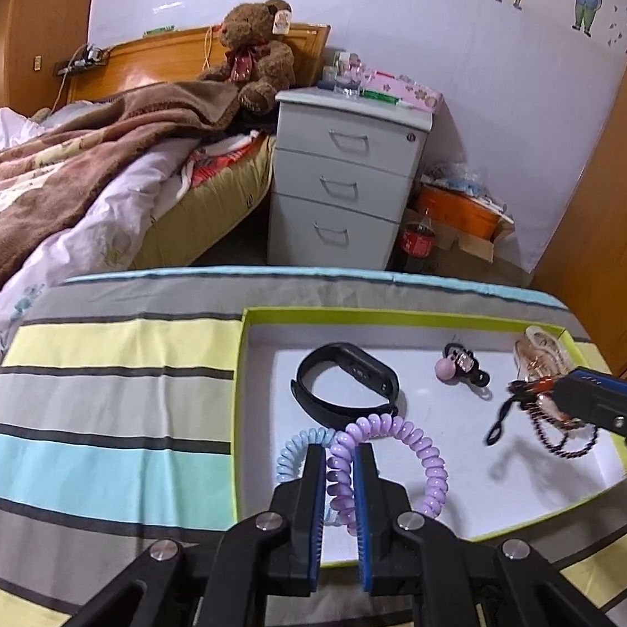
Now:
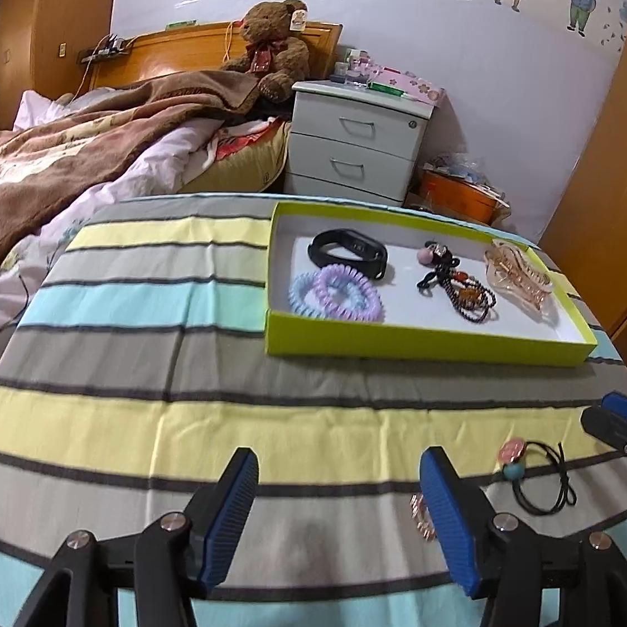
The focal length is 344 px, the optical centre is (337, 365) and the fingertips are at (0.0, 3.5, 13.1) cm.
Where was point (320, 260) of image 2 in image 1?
[309, 405]
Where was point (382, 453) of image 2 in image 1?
out of view
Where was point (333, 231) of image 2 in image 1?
[324, 348]
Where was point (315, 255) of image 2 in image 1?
[301, 395]
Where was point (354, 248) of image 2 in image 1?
[353, 371]
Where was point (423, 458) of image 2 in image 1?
out of view
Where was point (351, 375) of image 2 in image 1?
[353, 589]
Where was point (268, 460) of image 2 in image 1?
out of view
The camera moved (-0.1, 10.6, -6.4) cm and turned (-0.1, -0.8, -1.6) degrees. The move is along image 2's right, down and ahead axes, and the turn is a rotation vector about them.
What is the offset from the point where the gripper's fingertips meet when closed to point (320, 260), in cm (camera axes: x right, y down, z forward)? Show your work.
Same point in image 1: (309, 405)
Lens distortion: small
Without the rotation = (309, 405) rotated by (0.1, 0.8, 1.6) degrees = (313, 404)
Parallax in y = 404 - 260 = 144 px
Pixels from centre = 404 - 365 = 39 px
Depth = (focal length * move down - pixels from centre * move ahead) / parallax = (344 * 10.6 - 39 * (-6.4)) / 144 = (3646.4 - (-249.6)) / 144 = 3896 / 144 = 27.1 cm
Right of the camera ≈ -1.4 cm
Down from the camera ≈ -8.5 cm
From the fingertips = (right, down, depth) - fingertips = (-1.4, -8.5, 27.1) - (0.0, 3.5, 13.1) = (-1.4, -12.0, 14.0) cm
Between the fingers? no
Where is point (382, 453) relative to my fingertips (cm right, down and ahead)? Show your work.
Same point in image 1: out of view, so can't triangulate
Depth ≈ 18.2 cm
Right of the camera ≈ 2.5 cm
Down from the camera ≈ 4.8 cm
From the fingertips = (right, down, depth) - fingertips = (2.5, 4.8, 18.2) - (0.0, 3.5, 13.1) = (2.5, 1.3, 5.1) cm
Between the fingers? no
